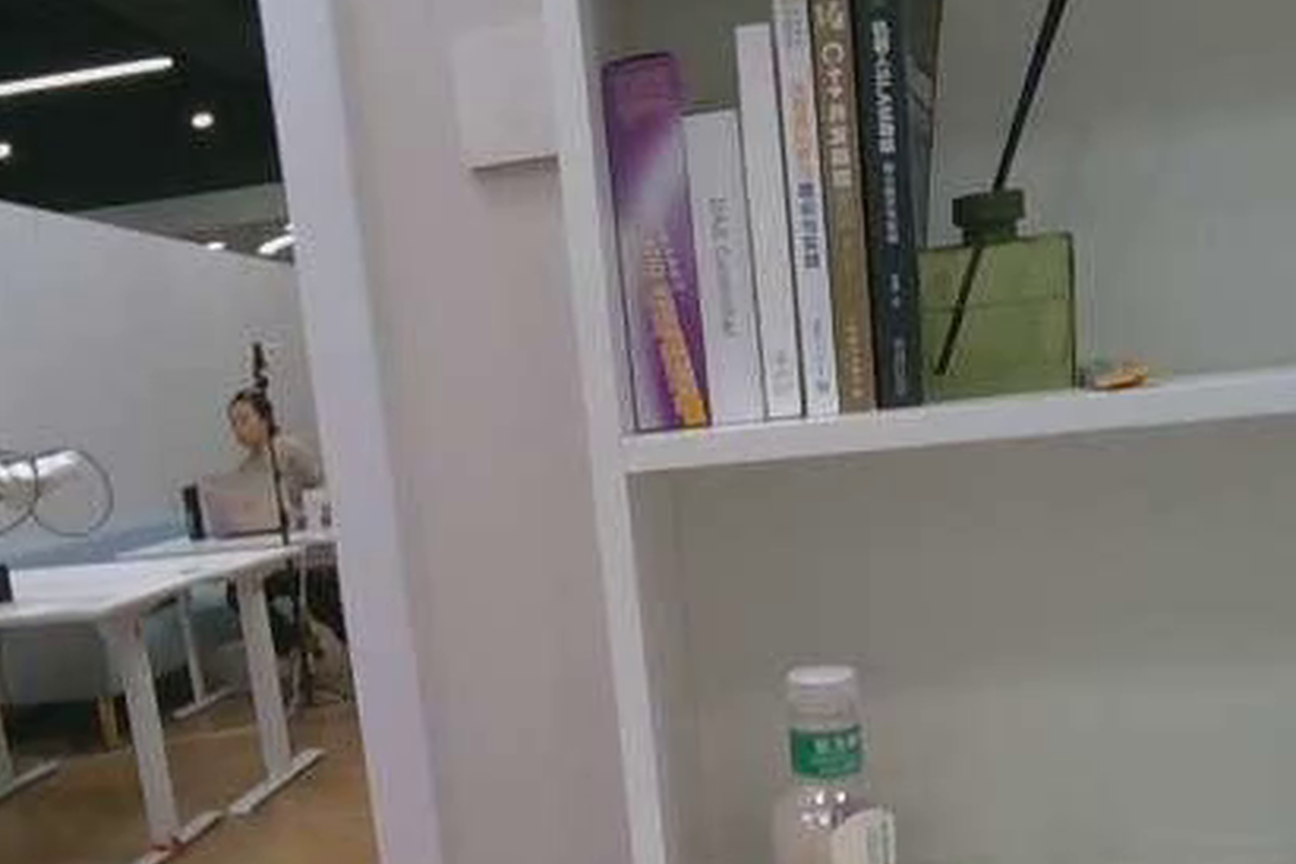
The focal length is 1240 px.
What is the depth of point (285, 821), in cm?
345.8
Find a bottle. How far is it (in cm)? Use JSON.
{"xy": [834, 840], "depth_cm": 68.0}
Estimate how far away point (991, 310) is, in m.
0.718
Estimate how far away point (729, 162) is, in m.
0.672
